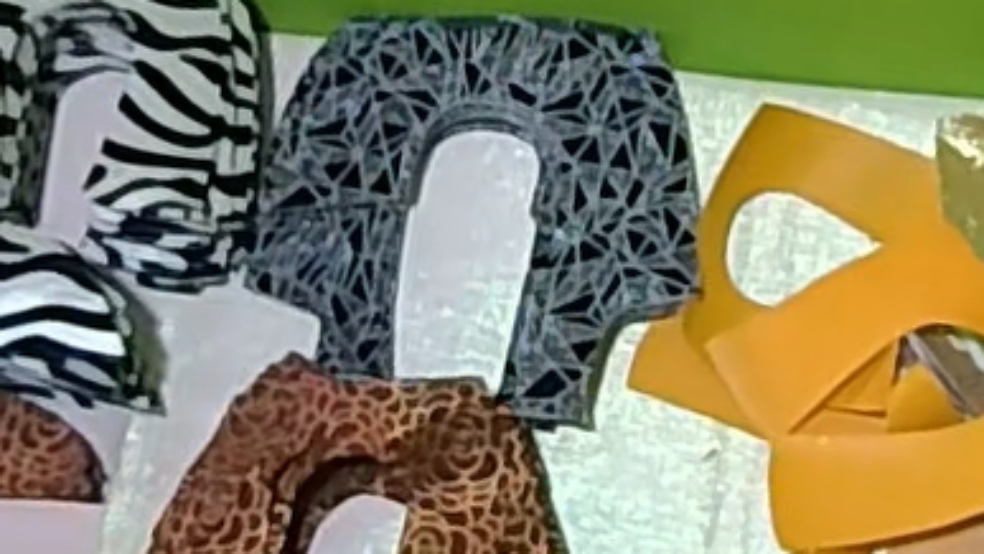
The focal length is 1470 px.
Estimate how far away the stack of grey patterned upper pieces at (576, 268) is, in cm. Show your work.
Edge pixels: (256, 225), (696, 222)
True size ≈ 19.5 cm
Size in the image = sqrt((696 - 256)^2 + (225 - 222)^2) = 440 px
Distance from the camera = focal length * true size / size in the image = 1470 * 19.5 / 440 = 65.1 cm
